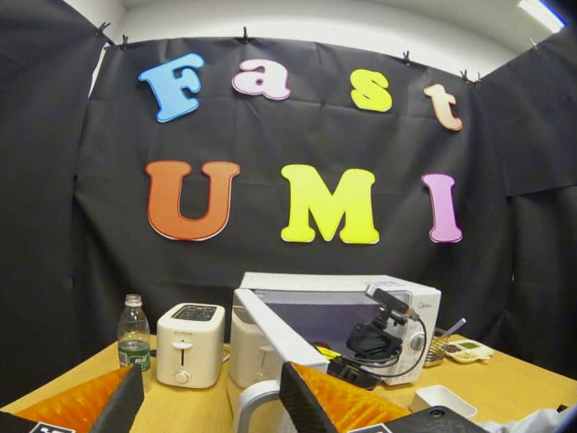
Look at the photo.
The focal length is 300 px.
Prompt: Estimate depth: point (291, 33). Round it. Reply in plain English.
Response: I'd estimate 113 centimeters.

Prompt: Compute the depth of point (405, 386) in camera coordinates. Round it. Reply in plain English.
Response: It's about 48 centimeters away.

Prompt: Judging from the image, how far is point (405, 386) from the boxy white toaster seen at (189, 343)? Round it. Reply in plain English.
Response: 45 centimeters

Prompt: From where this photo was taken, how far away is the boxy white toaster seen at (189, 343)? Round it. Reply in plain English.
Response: 44 centimeters or so.

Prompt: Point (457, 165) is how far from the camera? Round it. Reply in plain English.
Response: Somewhere near 104 centimeters.

